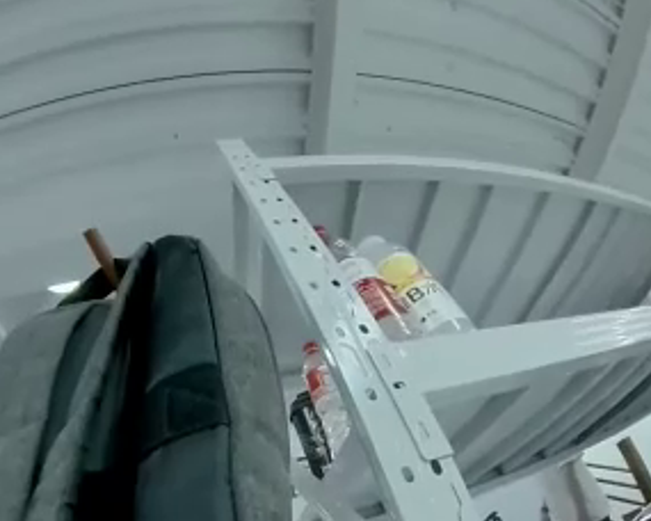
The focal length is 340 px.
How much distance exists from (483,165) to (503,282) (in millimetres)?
410

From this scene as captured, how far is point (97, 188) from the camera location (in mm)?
1371

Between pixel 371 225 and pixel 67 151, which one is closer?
pixel 371 225

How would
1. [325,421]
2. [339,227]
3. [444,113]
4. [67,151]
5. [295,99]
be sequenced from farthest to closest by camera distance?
[444,113] → [295,99] → [67,151] → [339,227] → [325,421]

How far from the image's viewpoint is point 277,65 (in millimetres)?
1483

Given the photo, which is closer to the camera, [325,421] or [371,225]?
[325,421]

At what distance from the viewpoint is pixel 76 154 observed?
1268 mm

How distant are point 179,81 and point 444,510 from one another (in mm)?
1597

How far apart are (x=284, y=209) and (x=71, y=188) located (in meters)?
1.376

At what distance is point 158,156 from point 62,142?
41.4 centimetres

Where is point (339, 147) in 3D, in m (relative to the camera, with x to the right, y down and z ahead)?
(0.069, -0.490, 1.604)

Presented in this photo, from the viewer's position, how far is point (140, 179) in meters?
1.454

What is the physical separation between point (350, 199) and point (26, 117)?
4.457ft

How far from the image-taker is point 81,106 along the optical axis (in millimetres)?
1199

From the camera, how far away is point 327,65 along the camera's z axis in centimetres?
142.2

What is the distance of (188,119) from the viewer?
1.438 metres

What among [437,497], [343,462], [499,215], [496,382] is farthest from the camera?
[499,215]

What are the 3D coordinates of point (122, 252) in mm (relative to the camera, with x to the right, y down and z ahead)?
(-864, -78, 1371)

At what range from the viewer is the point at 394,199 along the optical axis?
729mm

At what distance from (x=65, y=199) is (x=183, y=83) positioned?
2.369 feet

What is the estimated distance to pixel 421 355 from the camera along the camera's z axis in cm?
27.5

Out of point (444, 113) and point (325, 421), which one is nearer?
point (325, 421)

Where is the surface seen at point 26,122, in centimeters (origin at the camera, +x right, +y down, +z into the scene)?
(-112.3, -66.3, 110.6)
